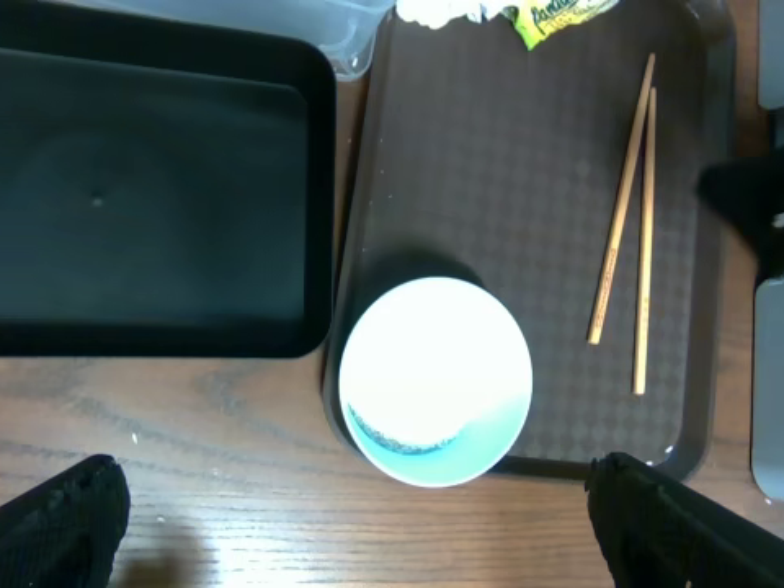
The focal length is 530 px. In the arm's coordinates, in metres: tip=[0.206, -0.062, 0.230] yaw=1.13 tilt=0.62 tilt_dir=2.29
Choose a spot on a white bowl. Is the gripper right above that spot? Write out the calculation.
White bowl: pixel (436, 365)
Spot straight below the gripper: (244, 388)
Error right in the image: about 0.120 m
Error up in the image: about 0.015 m
Image right, in the arm's axes = (cos(yaw), sin(yaw)) = (cos(1.13), sin(1.13)) = (0.427, 0.904)
Image up, in the arm's axes = (-sin(yaw), cos(yaw)) = (-0.904, 0.427)
Move = error right * image right + error up * image up = 0.120 * (0.427, 0.904) + 0.015 * (-0.904, 0.427) = (0.038, 0.115) m
New position = tip + move = (0.206, -0.062) + (0.038, 0.115) = (0.244, 0.053) m
Distance to move = sqrt(0.038^2 + 0.115^2) = 0.121 m
Lined up (within 0.02 m)? 0.121 >= 0.02, so no
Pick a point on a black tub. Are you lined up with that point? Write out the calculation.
Black tub: pixel (80, 152)
Spot straight below the gripper: (244, 388)
Error right in the image: about -0.099 m
Error up in the image: about 0.137 m
Image right, in the arm's axes = (cos(yaw), sin(yaw)) = (cos(1.13), sin(1.13)) = (0.427, 0.904)
Image up, in the arm's axes = (-sin(yaw), cos(yaw)) = (-0.904, 0.427)
Move = error right * image right + error up * image up = -0.099 * (0.427, 0.904) + 0.137 * (-0.904, 0.427) = (-0.166, -0.031) m
New position = tip + move = (0.206, -0.062) + (-0.166, -0.031) = (0.040, -0.093) m
Distance to move = sqrt((-0.166)^2 + (-0.031)^2) = 0.169 m
Lined up (within 0.02 m)? 0.169 >= 0.02, so no
